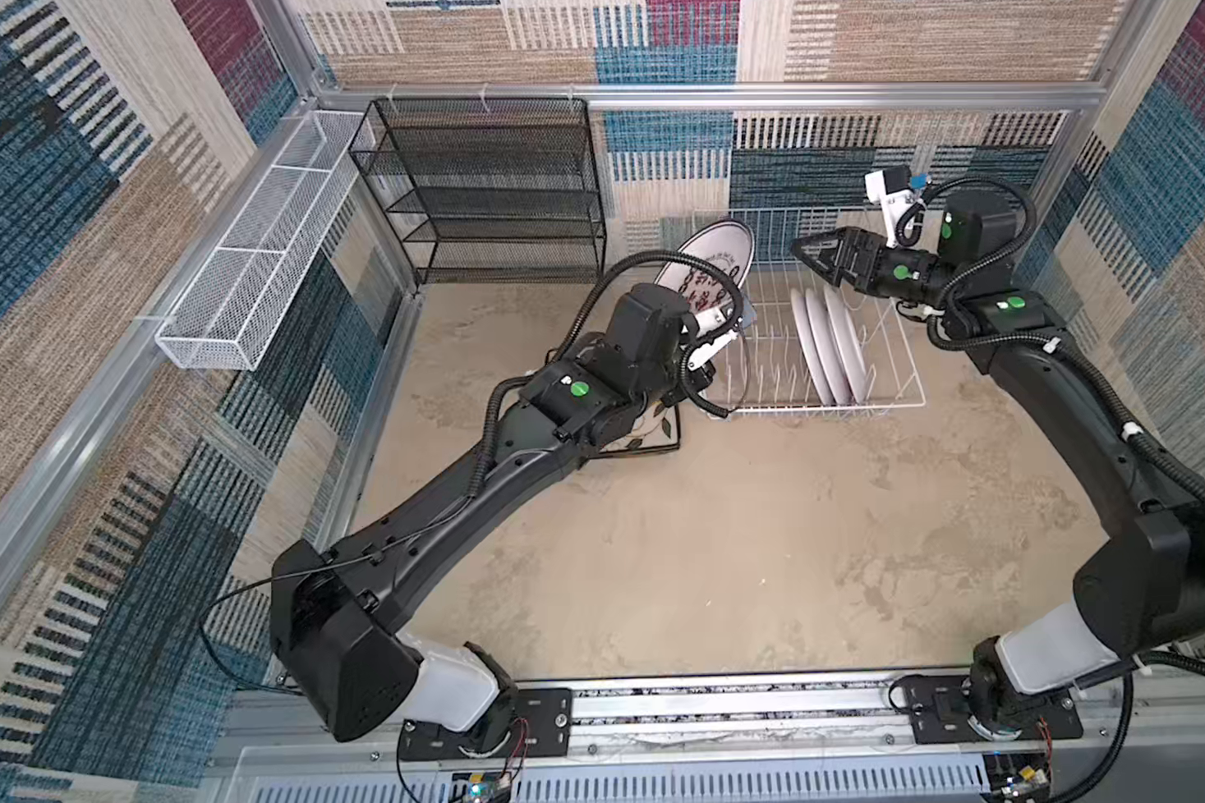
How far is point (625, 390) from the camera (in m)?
0.552
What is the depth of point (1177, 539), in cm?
42.2
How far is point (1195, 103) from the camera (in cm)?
79.8
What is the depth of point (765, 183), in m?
1.127
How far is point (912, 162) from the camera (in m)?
1.093
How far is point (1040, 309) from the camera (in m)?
0.580
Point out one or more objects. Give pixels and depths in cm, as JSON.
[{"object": "white round plate two", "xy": [813, 360], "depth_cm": 89.7}, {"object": "white round plate three", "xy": [824, 333], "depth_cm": 92.0}, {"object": "black wire shelf", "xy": [488, 190], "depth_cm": 112.1}, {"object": "white round plate four", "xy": [843, 328], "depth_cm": 93.2}]
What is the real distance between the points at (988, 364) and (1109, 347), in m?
0.551
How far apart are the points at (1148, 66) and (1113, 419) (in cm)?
66.9
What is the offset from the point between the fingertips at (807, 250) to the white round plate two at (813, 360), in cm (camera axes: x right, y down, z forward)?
3.6, 14.2, 13.8
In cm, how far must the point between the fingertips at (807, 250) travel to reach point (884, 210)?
10.6
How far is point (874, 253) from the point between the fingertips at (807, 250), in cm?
11.0
